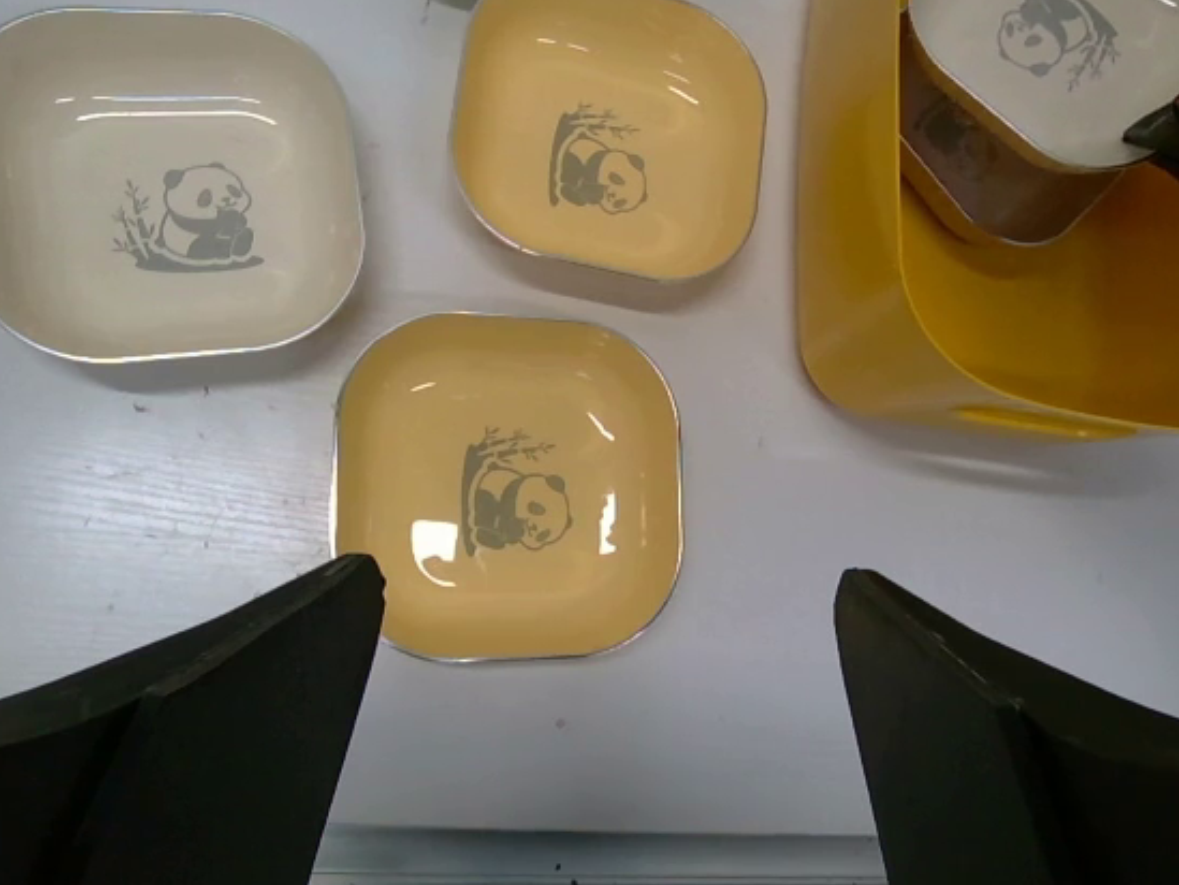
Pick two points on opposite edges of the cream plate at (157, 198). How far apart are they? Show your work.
Real span ≈ 14.0 cm
Edge pixels: (156, 11), (156, 357)
Span in the image = 357 − 11 = 346 px
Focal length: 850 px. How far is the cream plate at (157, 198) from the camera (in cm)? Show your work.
Depth = focal length × real span / span in the image = 850 × 14.0 / 346 = 34.4 cm
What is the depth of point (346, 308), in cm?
37.1
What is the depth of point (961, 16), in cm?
40.8
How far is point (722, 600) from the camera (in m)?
0.399
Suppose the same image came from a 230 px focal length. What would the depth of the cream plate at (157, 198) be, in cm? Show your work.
Depth = focal length × real span / span in the image = 230 × 14.0 / 346 = 9.3 cm
